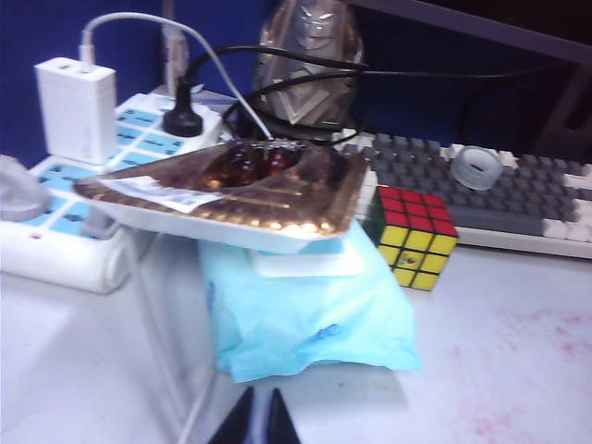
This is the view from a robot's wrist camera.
1. Trimming the image upward from its lower edge, which of the blue pack or the puzzle cube near (410, 227) is the first to be trimmed off?
[A] the blue pack [B] the puzzle cube
[A] the blue pack
2. If some code reports x(the blue pack) > x(the power strip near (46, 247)) for this photo, which way across the image, right or left, does its x-axis run?
[A] left [B] right
[B] right
3. Putting the power strip into the spot the puzzle cube near (410, 227) currently occupies means moving it which way in the image, right or left?
[A] right [B] left
[A] right
4. Which direction, left or right, would the blue pack need to go to end up on the other side of the puzzle cube near (410, 227) as seen by the camera?
[A] left [B] right
[B] right
